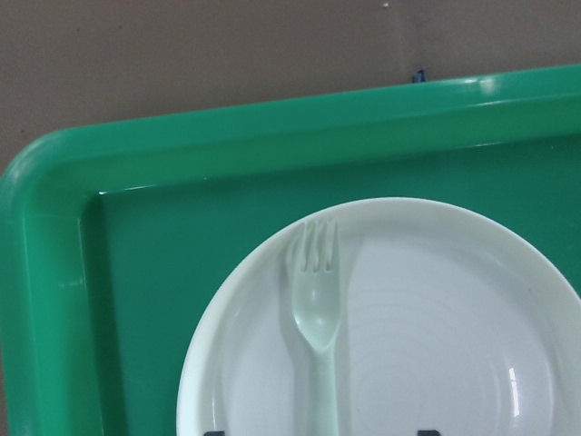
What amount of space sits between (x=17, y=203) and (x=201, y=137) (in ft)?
0.26

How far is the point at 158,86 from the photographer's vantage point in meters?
0.21

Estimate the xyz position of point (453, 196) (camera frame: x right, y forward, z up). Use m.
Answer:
(0.076, 0.197, 0.011)

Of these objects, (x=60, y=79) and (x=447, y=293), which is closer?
(x=447, y=293)

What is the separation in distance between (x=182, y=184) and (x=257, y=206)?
0.120 ft

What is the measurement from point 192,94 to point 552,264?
0.18m

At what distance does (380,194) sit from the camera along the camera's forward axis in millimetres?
197

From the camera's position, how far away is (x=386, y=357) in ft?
0.61

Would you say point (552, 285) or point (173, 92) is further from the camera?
point (173, 92)

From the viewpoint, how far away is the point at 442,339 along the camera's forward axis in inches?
7.38

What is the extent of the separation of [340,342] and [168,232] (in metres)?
0.09

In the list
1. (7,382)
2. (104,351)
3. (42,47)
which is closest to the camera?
(7,382)

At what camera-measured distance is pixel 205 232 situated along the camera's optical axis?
7.74 inches

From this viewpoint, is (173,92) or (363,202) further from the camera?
(173,92)

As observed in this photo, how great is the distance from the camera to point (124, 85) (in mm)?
210

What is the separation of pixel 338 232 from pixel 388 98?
0.195 feet

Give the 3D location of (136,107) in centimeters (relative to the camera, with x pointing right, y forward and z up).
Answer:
(-7.6, 20.9, 5.6)

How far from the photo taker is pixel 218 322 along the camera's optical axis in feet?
0.59

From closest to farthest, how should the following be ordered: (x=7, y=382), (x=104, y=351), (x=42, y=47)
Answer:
(x=7, y=382), (x=104, y=351), (x=42, y=47)

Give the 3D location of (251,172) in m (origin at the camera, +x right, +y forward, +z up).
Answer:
(-0.019, 0.196, 0.022)

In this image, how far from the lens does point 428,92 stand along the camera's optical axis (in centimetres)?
17.1

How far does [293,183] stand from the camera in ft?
0.65

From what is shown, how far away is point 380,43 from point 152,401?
201 millimetres
